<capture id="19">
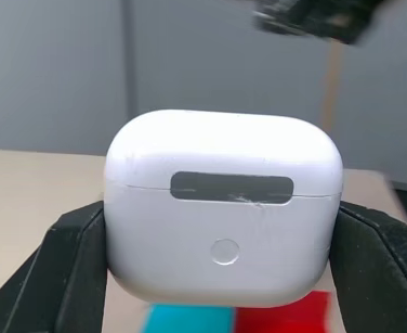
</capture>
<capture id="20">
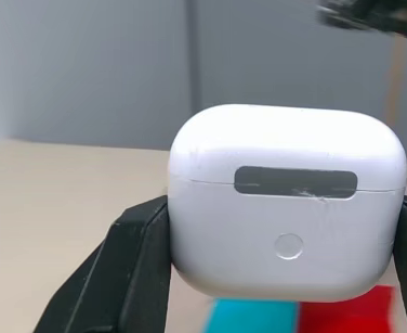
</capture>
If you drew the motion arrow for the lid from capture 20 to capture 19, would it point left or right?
left
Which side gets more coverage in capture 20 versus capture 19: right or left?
left
